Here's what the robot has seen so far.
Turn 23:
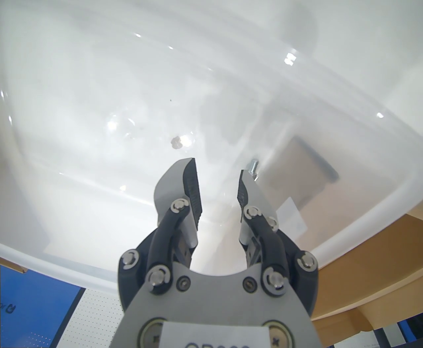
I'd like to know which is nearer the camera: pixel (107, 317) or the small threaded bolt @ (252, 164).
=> The small threaded bolt @ (252, 164)
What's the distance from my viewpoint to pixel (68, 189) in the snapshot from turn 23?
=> ~0.195 meters
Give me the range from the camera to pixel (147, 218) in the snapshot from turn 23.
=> ~0.219 meters
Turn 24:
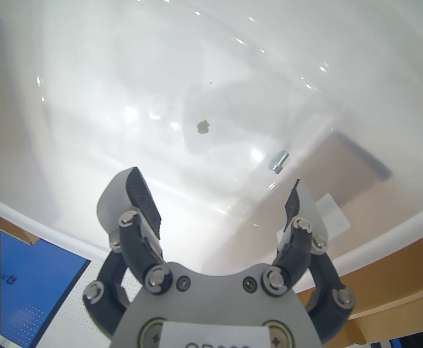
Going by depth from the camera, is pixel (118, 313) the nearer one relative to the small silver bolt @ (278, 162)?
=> Yes
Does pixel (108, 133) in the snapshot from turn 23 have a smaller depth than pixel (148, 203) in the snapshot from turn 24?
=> No
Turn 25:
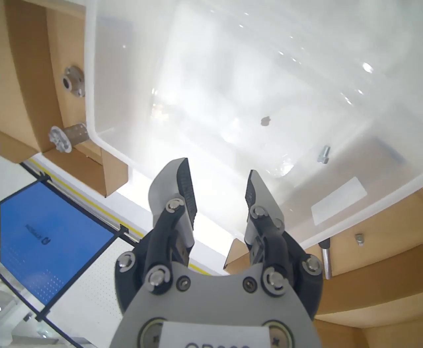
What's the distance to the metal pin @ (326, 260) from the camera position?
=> ~0.267 meters
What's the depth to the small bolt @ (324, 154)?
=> ~0.198 meters
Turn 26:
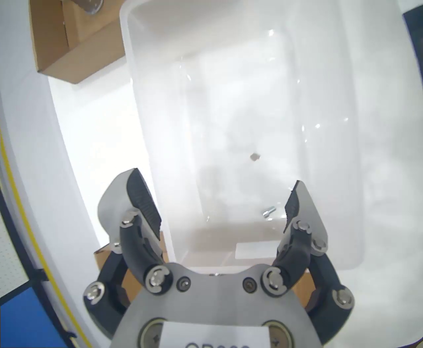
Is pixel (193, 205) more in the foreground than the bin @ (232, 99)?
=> No
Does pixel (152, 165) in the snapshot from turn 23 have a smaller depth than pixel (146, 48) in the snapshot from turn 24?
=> No
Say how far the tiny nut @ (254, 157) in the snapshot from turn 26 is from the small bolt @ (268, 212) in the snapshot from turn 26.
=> ~0.087 meters
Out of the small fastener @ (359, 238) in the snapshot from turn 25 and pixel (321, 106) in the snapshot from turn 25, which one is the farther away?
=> The small fastener @ (359, 238) in the snapshot from turn 25
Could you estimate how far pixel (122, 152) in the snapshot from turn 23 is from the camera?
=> ~0.162 meters
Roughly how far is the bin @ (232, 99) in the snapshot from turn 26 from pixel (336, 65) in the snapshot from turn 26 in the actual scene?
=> ~0.144 meters
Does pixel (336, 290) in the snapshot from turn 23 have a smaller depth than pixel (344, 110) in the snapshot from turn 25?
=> No
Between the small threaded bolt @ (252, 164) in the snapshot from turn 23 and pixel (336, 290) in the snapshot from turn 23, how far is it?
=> ~0.247 meters
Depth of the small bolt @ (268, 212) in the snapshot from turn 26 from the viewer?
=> ~0.240 meters
